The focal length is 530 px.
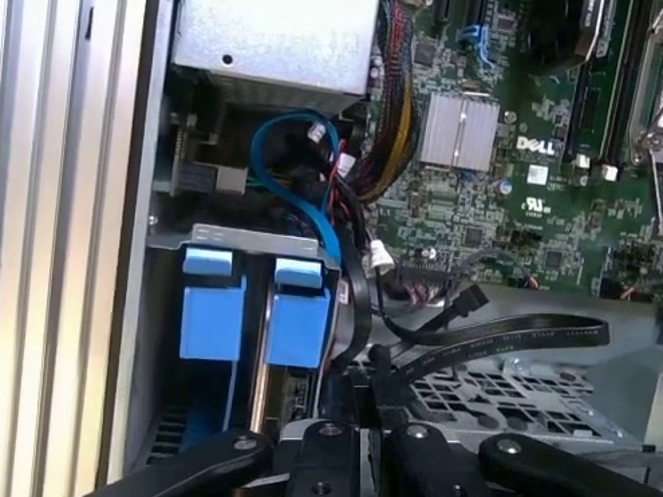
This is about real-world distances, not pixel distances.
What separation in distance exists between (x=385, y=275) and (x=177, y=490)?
0.248 meters

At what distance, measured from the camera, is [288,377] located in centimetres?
19.9

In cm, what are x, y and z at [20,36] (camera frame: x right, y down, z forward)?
(-18.3, -12.4, 30.0)

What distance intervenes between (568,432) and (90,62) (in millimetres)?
344

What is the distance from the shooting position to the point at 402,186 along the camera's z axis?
32.6 centimetres

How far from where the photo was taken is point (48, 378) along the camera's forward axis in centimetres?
33.2

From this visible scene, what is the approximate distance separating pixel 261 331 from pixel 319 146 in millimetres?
94

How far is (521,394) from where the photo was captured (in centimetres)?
33.2

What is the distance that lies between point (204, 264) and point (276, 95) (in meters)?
0.067

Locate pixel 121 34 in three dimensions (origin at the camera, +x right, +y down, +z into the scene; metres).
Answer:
(-0.127, -0.129, 0.310)

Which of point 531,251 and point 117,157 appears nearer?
point 117,157

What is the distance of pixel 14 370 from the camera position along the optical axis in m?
0.327

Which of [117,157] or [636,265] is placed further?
[636,265]

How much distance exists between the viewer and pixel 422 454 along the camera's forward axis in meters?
0.107

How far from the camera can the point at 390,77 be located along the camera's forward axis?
0.787ft

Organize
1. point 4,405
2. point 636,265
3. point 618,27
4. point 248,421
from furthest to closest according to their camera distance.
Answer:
point 636,265
point 4,405
point 618,27
point 248,421

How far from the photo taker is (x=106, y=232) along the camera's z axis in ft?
1.065

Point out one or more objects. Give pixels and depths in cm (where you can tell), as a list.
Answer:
- blue cable [259,154]
- power-supply box [276,12]: 16.4 cm
- black flat disk wire [519,335]
